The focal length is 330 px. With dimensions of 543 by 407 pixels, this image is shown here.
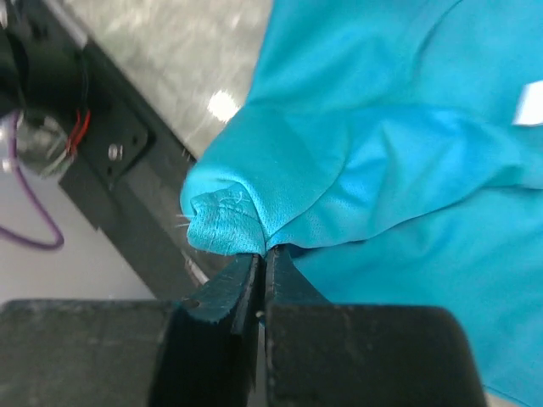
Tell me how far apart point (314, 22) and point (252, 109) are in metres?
0.075

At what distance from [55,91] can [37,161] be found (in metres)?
0.092

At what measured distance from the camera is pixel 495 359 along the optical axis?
0.735 ft

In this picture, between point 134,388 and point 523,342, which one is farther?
point 523,342

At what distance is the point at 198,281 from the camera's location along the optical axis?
0.977 ft

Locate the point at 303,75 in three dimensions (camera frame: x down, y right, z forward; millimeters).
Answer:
(-87, 17, 228)

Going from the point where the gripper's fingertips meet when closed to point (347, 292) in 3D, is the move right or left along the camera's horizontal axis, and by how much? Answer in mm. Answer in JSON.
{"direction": "right", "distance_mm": 53}

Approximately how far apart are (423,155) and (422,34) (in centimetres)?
8.2

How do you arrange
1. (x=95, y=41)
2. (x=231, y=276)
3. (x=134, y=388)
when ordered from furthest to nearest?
(x=95, y=41) > (x=231, y=276) > (x=134, y=388)

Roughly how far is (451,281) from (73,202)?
1.133 feet

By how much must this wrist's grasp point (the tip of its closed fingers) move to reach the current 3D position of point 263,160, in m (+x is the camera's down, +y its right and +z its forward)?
(-0.039, -0.002, 0.016)

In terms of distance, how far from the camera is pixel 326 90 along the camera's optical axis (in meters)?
0.230

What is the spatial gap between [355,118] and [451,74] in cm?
7.1

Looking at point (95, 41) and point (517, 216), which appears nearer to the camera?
point (517, 216)

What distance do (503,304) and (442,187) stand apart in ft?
0.298

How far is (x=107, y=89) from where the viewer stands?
0.302m

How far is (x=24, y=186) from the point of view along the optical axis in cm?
35.1

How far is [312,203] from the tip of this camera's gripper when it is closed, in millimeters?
39

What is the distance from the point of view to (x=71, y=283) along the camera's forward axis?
1.157 feet

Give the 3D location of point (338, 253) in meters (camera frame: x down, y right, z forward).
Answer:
(0.034, 0.040, 0.220)

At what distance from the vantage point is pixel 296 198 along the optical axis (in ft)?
0.526

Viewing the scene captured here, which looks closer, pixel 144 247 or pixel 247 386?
pixel 247 386

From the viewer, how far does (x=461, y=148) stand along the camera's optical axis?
21.6 cm

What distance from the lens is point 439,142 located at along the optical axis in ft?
0.713

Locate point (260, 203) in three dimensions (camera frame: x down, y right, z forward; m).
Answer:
(0.001, -0.007, 0.140)

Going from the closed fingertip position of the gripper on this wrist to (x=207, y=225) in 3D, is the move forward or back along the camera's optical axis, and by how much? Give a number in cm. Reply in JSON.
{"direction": "back", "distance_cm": 1.8}

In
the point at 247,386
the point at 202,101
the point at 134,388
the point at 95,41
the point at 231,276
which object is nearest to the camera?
the point at 134,388
